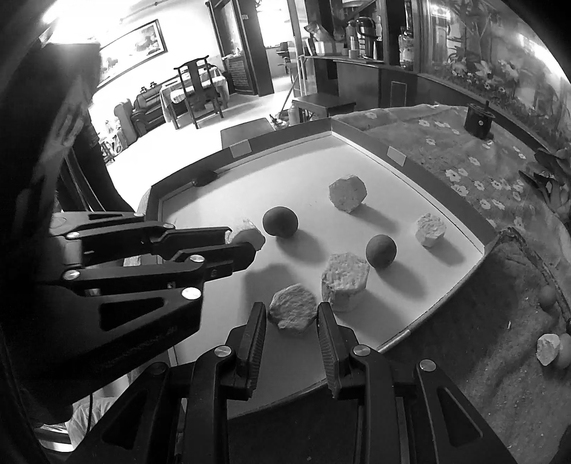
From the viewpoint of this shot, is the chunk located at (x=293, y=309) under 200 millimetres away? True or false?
true
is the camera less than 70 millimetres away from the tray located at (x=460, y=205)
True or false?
false
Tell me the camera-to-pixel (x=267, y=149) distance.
260 millimetres
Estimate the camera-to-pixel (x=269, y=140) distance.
254 millimetres
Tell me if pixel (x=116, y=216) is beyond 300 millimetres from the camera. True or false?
false
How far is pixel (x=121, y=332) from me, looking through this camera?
50 millimetres
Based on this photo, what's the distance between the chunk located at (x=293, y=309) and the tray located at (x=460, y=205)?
166 millimetres
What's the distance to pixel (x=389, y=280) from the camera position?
138 millimetres
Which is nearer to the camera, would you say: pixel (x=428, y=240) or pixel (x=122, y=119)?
pixel (x=428, y=240)
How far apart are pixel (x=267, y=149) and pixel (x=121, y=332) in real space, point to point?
264 millimetres
